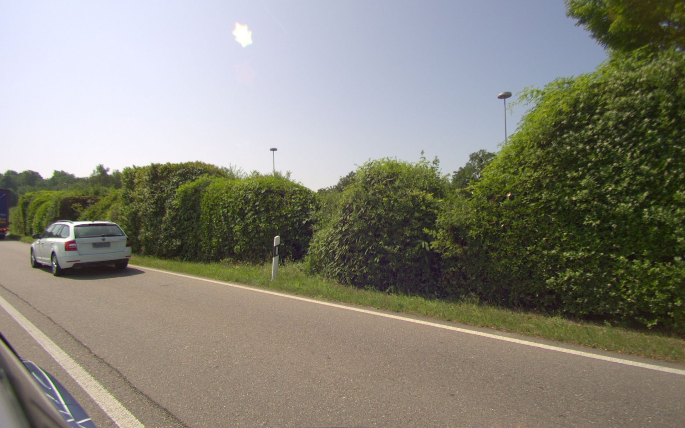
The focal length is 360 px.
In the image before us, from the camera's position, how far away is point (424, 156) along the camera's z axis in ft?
24.2

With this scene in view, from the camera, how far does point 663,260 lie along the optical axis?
13.6 feet

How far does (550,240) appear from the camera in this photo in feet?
16.1

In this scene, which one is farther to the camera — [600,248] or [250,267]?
[250,267]

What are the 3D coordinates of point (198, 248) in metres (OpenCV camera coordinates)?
(-4.51, 1.11, 11.57)

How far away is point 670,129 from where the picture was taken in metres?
4.07

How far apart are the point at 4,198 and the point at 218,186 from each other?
2879cm

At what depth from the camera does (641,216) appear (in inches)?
166

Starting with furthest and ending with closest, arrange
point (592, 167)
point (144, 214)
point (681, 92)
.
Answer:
point (144, 214) → point (592, 167) → point (681, 92)

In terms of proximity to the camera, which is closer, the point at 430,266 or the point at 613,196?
the point at 613,196

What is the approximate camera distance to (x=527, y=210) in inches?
203

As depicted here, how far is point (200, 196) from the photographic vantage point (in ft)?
38.0

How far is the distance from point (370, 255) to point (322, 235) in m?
2.15

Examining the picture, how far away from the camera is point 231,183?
11.3 meters

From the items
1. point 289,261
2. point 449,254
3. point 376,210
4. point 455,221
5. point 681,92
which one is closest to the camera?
point 681,92

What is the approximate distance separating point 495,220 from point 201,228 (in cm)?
896

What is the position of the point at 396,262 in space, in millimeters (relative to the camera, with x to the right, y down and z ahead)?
(1074, 883, 6488)

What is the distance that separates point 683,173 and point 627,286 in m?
1.39

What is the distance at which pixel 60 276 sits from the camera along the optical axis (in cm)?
905

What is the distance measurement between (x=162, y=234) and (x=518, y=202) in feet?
37.4

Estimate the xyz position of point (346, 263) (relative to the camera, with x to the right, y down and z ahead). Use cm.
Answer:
(20, 102, 734)

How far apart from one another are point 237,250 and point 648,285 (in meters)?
8.97

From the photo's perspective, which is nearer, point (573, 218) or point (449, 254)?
point (573, 218)
